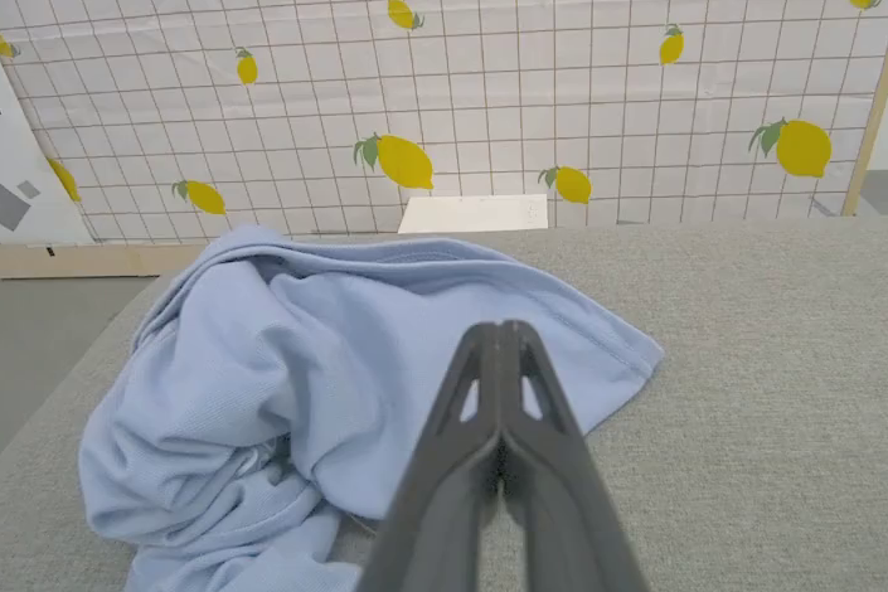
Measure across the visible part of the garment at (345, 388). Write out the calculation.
True size ≈ 19.5 cm
Endpoints: (124, 586), (498, 253)
Size in pixels = √((498 - 124)² + (586 - 253)²) = 501 px
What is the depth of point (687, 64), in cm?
79.3
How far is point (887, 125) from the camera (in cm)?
99.1
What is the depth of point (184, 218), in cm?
98.5
